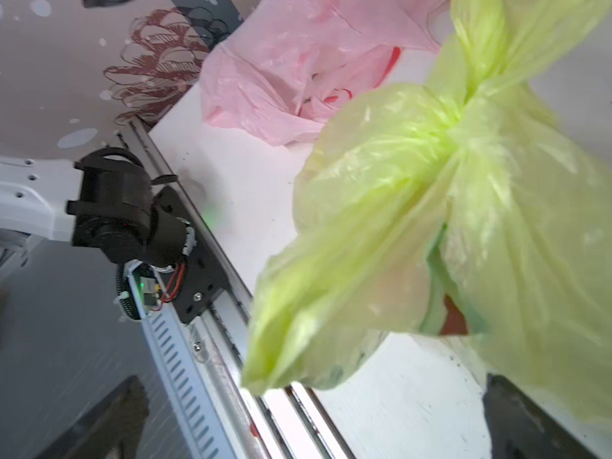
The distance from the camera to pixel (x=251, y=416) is 35.0 centimetres.
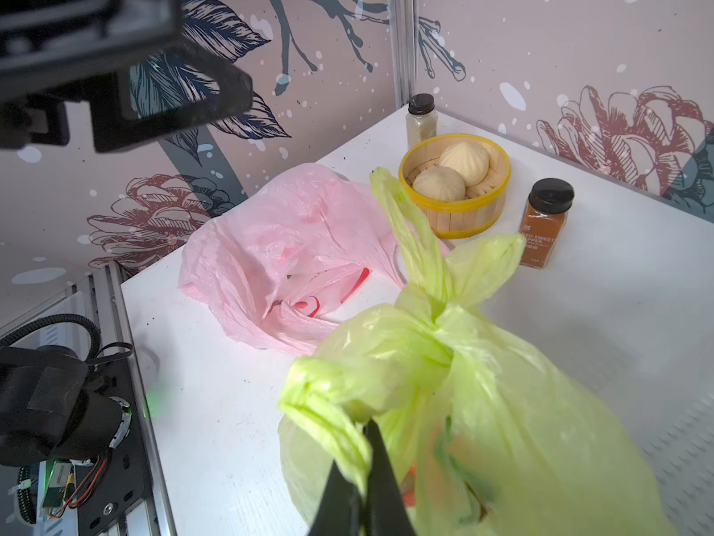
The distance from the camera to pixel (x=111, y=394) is 40.0 centimetres.
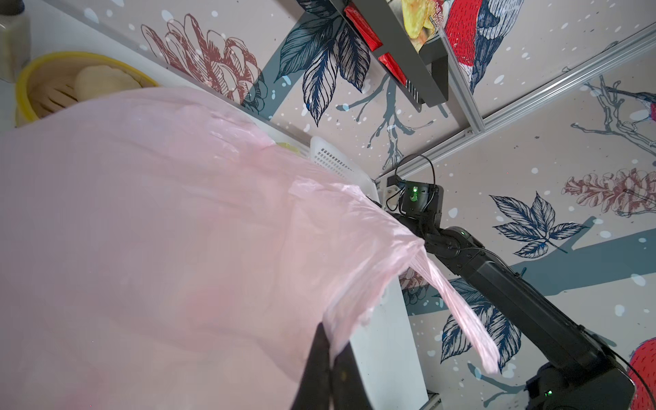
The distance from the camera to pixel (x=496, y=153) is 77.0 centimetres.
